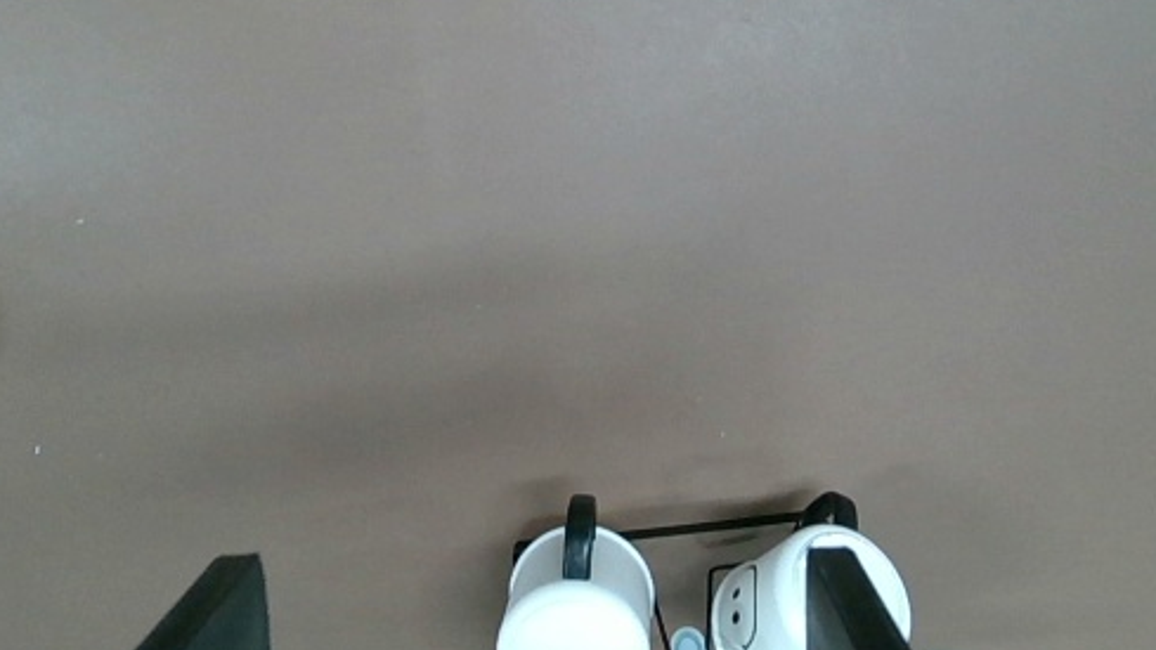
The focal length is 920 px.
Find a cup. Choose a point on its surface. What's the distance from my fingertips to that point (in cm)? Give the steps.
Where the fingertips would meet: pixel (539, 566), depth ≈ 16.4 cm
Cup: pixel (575, 632), depth ≈ 51.2 cm
Forward = object depth − fingertip depth = 51.2 − 16.4 = 34.8 cm
Right of the fingertips ≈ -0.3 cm
Down from the fingertips ≈ 16.5 cm
Distance = √(forward² + right² + down²) = √(34.8² + (-0.3)² + 16.5²) = 38.5 cm
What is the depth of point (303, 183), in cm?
62.7
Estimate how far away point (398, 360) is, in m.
0.642
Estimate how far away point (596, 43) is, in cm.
61.1
